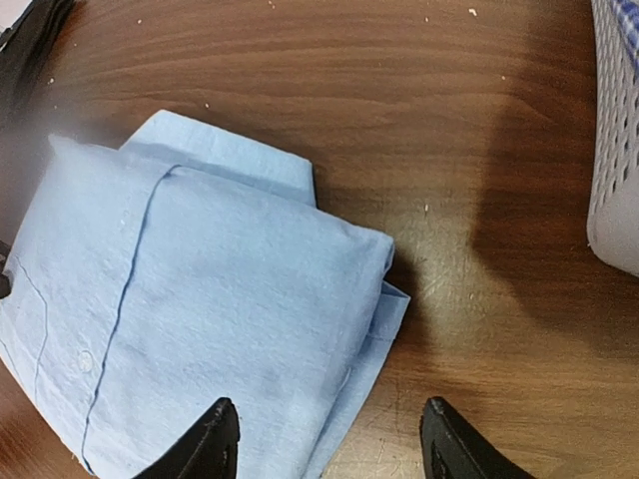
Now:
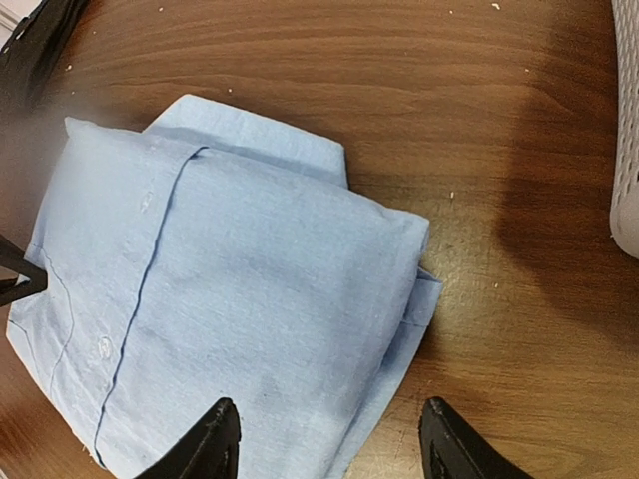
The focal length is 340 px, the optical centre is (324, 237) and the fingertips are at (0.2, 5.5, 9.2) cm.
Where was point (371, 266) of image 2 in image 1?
[336, 284]
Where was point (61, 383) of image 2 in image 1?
[44, 396]
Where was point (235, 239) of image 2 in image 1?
[206, 258]
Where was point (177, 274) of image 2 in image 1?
[154, 292]
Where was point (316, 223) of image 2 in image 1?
[282, 242]
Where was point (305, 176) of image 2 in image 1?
[272, 195]
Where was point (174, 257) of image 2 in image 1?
[150, 275]
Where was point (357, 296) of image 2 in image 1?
[323, 313]
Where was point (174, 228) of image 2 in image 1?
[149, 246]
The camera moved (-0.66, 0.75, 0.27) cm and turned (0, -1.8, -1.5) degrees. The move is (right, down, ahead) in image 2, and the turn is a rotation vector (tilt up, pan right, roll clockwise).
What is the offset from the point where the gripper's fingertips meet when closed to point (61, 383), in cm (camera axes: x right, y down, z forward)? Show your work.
In image 1: (44, 396)
Lens distortion: too large to triangulate
Depth: about 17.0 cm
Right of the camera: about -18.3 cm
Down from the camera: about 10.1 cm
From the fingertips = (right, down, depth) - fingertips = (-18.3, 10.1, 17.0) - (0.2, 5.5, 9.2) = (-18.5, 4.6, 7.8) cm
Between the fingers? no
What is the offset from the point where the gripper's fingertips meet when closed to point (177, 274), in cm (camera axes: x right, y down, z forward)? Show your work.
In image 1: (154, 292)
Lens distortion: too large to triangulate
Depth: about 15.0 cm
Right of the camera: about -7.0 cm
Down from the camera: about 1.8 cm
From the fingertips = (right, down, depth) - fingertips = (-7.0, 1.8, 15.0) - (0.2, 5.5, 9.2) = (-7.2, -3.7, 5.8) cm
Between the fingers? no
